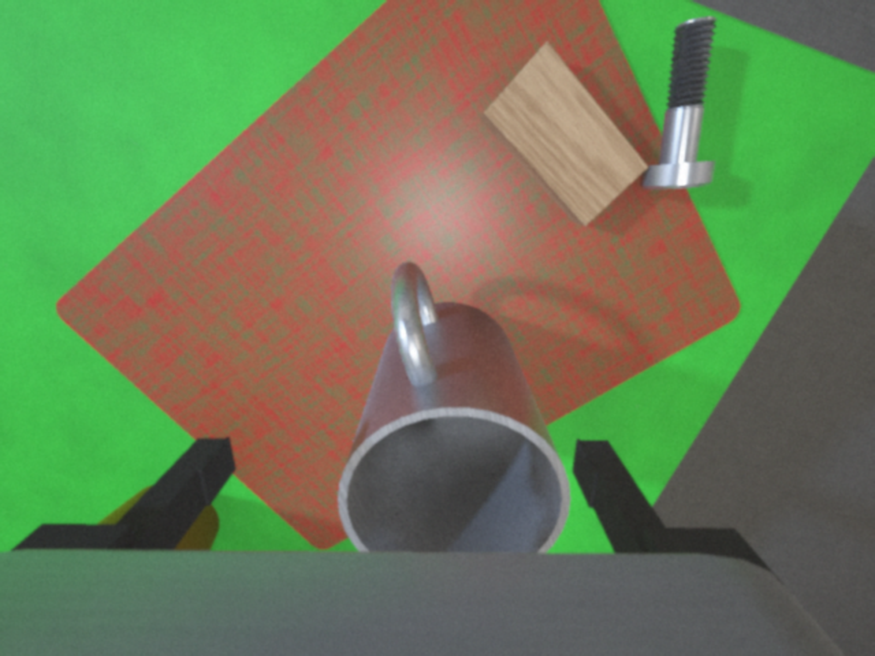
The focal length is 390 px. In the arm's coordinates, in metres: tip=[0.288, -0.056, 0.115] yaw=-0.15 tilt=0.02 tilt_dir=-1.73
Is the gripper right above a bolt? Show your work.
Bolt: pixel (685, 111)
Spot straight below the gripper: (421, 316)
Error right in the image: about 0.118 m
Error up in the image: about 0.102 m
Image right, in the arm's axes = (cos(yaw), sin(yaw)) = (cos(-0.15), sin(-0.15)) = (0.989, -0.149)
Image up, in the arm's axes = (-sin(yaw), cos(yaw)) = (0.149, 0.989)
Move = error right * image right + error up * image up = 0.118 * (0.989, -0.149) + 0.102 * (0.149, 0.989) = (0.132, 0.083) m
Target = tip + move = (0.288, -0.056) + (0.132, 0.083) = (0.420, 0.027) m
Length of the move = sqrt(0.132^2 + 0.083^2) = 0.156 m
Lined up (within 0.02 m)? 0.156 >= 0.02, so no
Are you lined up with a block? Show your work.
Block: pixel (563, 137)
Spot straight below the gripper: (421, 316)
Error right in the image: about 0.066 m
Error up in the image: about 0.092 m
Image right, in the arm's axes = (cos(yaw), sin(yaw)) = (cos(-0.15), sin(-0.15)) = (0.989, -0.149)
Image up, in the arm's axes = (-sin(yaw), cos(yaw)) = (0.149, 0.989)
Move = error right * image right + error up * image up = 0.066 * (0.989, -0.149) + 0.092 * (0.149, 0.989) = (0.079, 0.081) m
Target = tip + move = (0.288, -0.056) + (0.079, 0.081) = (0.367, 0.025) m
Length of the move = sqrt(0.079^2 + 0.081^2) = 0.113 m
Lined up (within 0.02 m)? 0.113 >= 0.02, so no
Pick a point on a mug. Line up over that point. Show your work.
Mug: pixel (450, 457)
Spot straight below the gripper: (421, 316)
Error right in the image: about 0.017 m
Error up in the image: about -0.069 m
Image right, in the arm's axes = (cos(yaw), sin(yaw)) = (cos(-0.15), sin(-0.15)) = (0.989, -0.149)
Image up, in the arm's axes = (-sin(yaw), cos(yaw)) = (0.149, 0.989)
Move = error right * image right + error up * image up = 0.017 * (0.989, -0.149) + (-0.069) * (0.149, 0.989) = (0.007, -0.071) m
Target = tip + move = (0.288, -0.056) + (0.007, -0.071) = (0.295, -0.127) m
Length of the move = sqrt(0.007^2 + (-0.071)^2) = 0.071 m
Lined up to begin with (within 0.02 m)? 0.071 >= 0.02, so no
